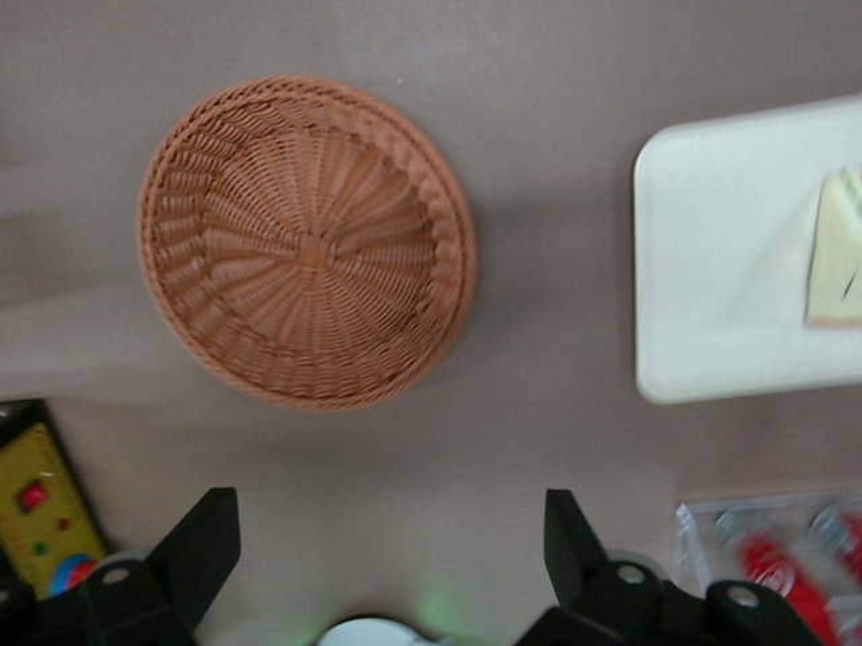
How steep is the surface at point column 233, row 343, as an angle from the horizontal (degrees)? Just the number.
56
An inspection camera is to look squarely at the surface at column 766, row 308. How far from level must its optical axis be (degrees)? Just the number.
89
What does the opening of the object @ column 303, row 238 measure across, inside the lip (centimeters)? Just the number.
27.5
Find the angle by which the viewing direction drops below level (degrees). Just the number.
68
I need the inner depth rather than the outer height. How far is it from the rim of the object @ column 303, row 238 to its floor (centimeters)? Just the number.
4.6
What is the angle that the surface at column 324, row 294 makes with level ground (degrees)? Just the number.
2
